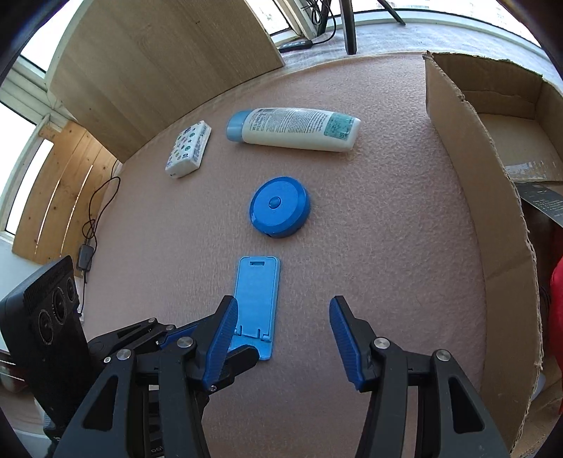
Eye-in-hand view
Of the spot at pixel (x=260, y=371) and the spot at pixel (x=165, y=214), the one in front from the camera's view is the spot at pixel (x=260, y=371).
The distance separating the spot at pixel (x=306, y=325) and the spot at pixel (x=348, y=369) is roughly 6.5 centimetres.
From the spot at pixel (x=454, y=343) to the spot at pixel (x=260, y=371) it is 13.7 centimetres.
